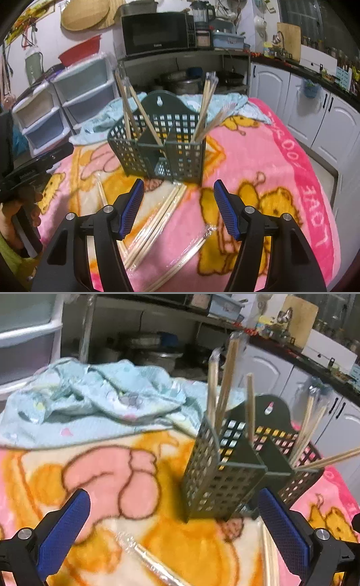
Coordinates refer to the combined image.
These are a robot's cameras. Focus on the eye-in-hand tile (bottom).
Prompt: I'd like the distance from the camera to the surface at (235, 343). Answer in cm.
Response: 19.4 centimeters from the camera.

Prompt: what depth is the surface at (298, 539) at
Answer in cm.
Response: About 6.6 centimeters from the camera.

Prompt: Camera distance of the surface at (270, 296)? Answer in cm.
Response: About 134.7 centimeters.

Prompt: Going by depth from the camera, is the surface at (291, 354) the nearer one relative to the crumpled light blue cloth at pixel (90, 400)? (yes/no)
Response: No.

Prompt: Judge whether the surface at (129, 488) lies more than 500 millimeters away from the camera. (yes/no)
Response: No.

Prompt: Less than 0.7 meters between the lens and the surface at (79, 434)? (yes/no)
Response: Yes.

